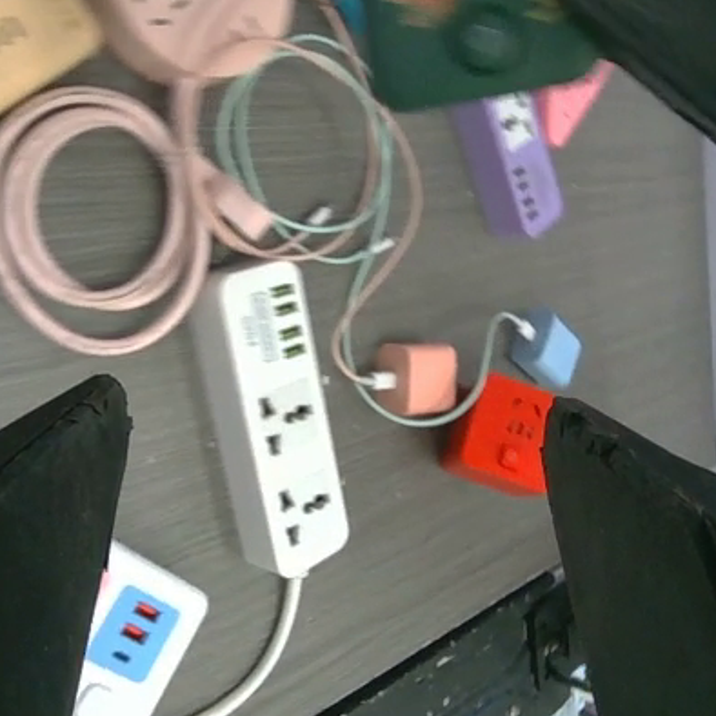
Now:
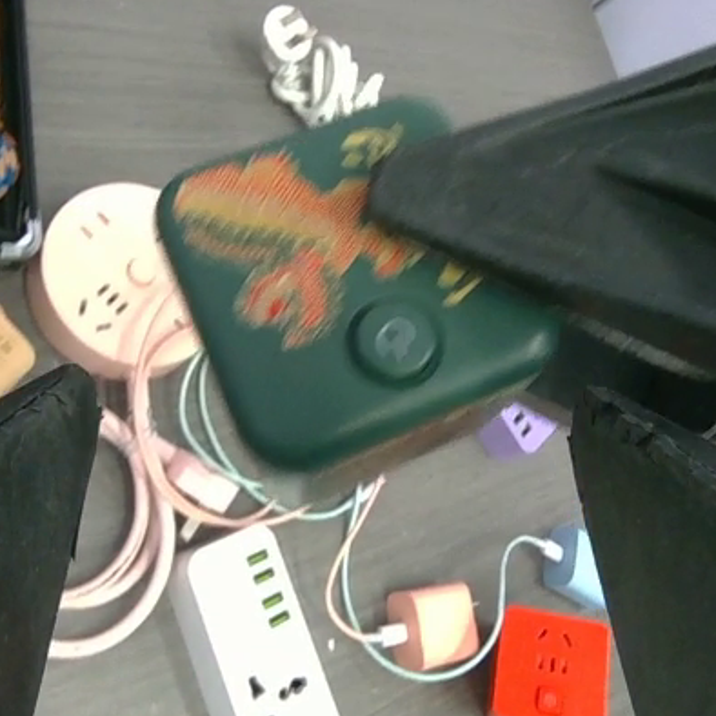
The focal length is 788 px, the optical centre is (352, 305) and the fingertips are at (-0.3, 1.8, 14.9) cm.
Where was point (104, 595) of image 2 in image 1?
[132, 302]
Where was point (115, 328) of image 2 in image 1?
[173, 25]
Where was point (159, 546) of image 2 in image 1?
[190, 262]
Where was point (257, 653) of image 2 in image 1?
[270, 378]
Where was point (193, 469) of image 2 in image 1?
[232, 192]
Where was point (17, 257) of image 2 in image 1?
out of view
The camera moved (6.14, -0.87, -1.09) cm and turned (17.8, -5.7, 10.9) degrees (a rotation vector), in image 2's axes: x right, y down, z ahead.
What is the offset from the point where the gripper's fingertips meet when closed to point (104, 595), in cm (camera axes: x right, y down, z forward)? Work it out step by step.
Same point in image 1: (132, 302)
Lens distortion: small
With the camera's turn undone = (132, 302) rotated by (-17.8, 5.7, -10.9) degrees = (232, 587)
Shift in x = 232 - 104 = 128 px
Pixels from centre = 232 - 352 = -120 px
Depth = (focal length * move right - pixels from centre * move ahead) / shift = (788 * 6.14 - (-120) * (-1.09)) / 128 = (4838.32 - 130.8) / 128 = 4707.52 / 128 = 36.8 cm
Right of the camera ≈ -11.7 cm
Down from the camera ≈ 13.7 cm
Offset = (right, down, depth) - fingertips = (-11.7, 13.7, 36.8) - (-0.3, 1.8, 14.9) = (-11.4, 11.9, 21.9) cm
Between the fingers? no
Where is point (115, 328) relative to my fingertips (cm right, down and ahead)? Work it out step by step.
Same point in image 1: (173, 25)
Lens distortion: small
With the camera's turn undone = (173, 25) rotated by (-17.8, 5.7, -10.9) degrees = (237, 311)
Shift in x = 237 - 115 = 122 px
Pixels from centre = 237 - 352 = -115 px
Depth = (focal length * move right - pixels from centre * move ahead) / shift = (788 * 6.14 - (-115) * (-1.09)) / 122 = (4838.32 - 125.35) / 122 = 4712.97 / 122 = 38.6 cm
Right of the camera = (x - centre x) * depth / focal length = (115 - 352) * 38.6 / 788 = -11.6 cm
Down from the camera = (y - centre y) * depth / focal length = (328 - 305) * 38.6 / 788 = 1.1 cm
Offset = (right, down, depth) - fingertips = (-11.6, 1.1, 38.6) - (-0.3, 1.8, 14.9) = (-11.3, -0.7, 23.7) cm
Between the fingers? no
